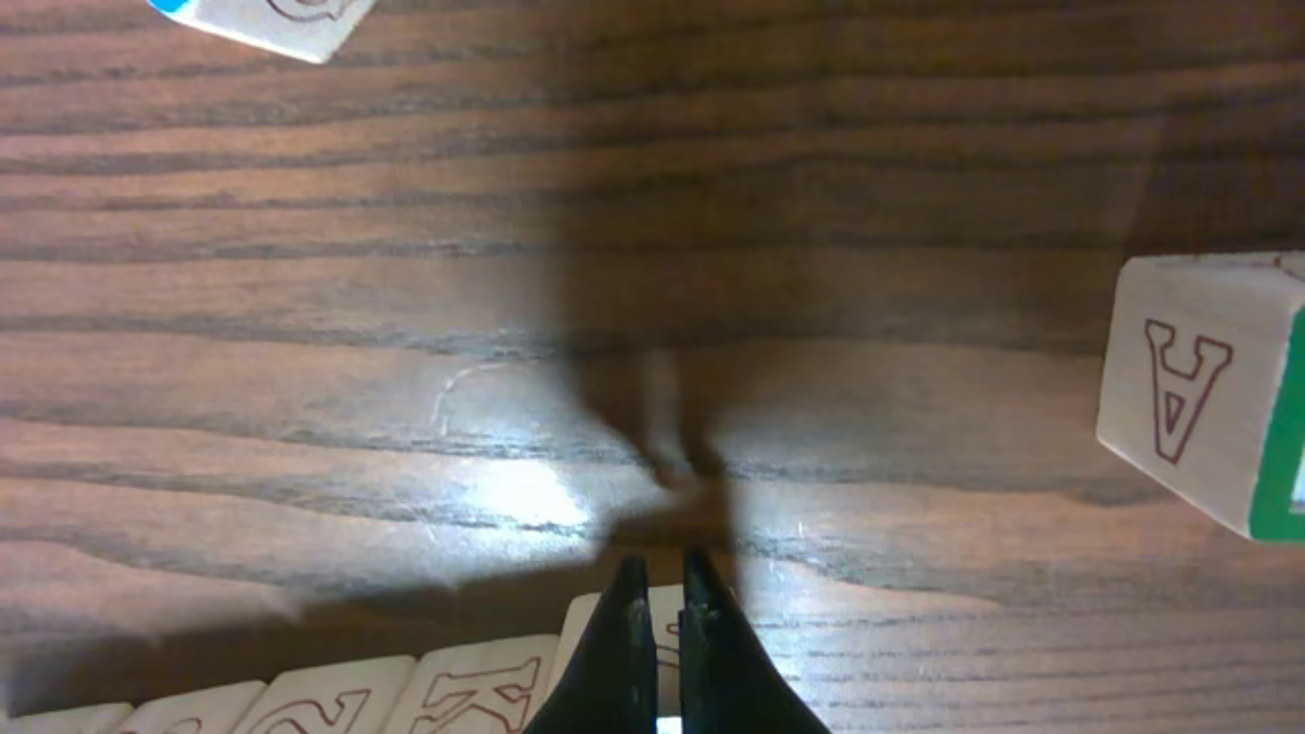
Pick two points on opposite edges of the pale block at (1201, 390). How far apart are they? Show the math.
True size ≈ 3.3 cm
Opposite edges: (1201, 257), (1201, 506)
Size in the image = 506 - 257 = 249 px
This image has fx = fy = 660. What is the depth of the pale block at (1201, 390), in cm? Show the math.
Distance from the camera = focal length × true size / size in the image = 660 × 3.3 / 249 = 8.7 cm
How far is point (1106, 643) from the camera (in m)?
0.12
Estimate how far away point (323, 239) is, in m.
0.10
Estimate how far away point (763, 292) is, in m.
0.10
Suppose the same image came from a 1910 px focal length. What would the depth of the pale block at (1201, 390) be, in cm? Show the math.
Distance from the camera = focal length × true size / size in the image = 1910 × 3.3 / 249 = 25.3 cm
